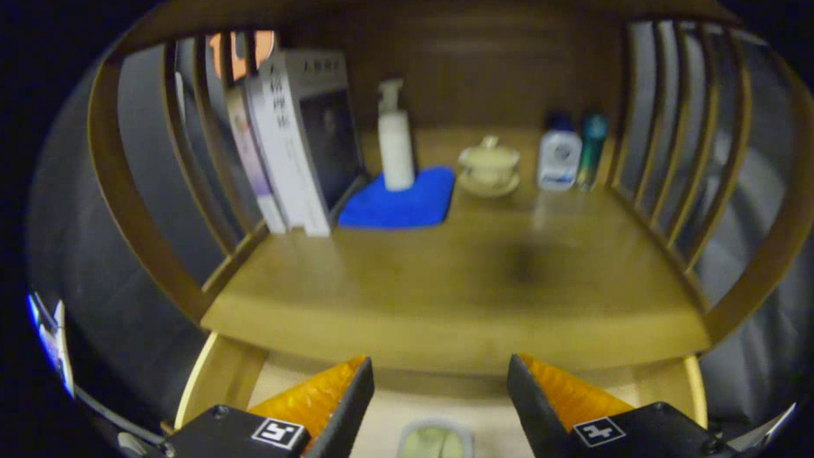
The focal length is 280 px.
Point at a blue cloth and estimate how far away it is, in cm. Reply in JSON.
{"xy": [400, 201], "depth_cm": 36.5}
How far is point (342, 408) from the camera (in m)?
0.09
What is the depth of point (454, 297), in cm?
24.4
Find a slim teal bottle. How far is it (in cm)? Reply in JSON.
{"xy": [592, 151], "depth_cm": 36.8}
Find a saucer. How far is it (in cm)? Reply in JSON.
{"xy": [491, 189], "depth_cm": 38.2}
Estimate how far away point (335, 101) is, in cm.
31.7
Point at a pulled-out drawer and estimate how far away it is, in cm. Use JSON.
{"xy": [227, 369], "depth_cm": 21.7}
